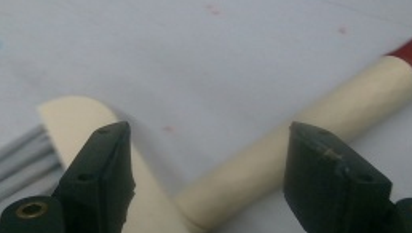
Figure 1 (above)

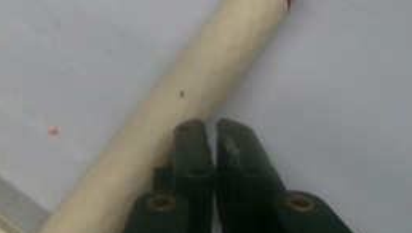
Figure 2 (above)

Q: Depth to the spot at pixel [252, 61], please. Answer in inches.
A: 5.3 inches
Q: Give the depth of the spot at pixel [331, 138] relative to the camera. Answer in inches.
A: 5.3 inches
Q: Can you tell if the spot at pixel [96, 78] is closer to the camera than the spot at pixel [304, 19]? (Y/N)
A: Y
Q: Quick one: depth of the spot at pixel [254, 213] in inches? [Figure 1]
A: 6.0 inches
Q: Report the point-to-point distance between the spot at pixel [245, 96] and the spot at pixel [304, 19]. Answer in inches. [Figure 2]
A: 1.9 inches
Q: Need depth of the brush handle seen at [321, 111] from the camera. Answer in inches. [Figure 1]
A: 6.3 inches
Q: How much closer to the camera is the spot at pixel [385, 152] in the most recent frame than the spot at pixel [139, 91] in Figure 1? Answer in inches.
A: 2.0 inches
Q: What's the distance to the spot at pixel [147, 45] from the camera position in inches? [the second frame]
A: 5.5 inches
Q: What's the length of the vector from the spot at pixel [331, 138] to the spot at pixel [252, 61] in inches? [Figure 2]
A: 1.6 inches
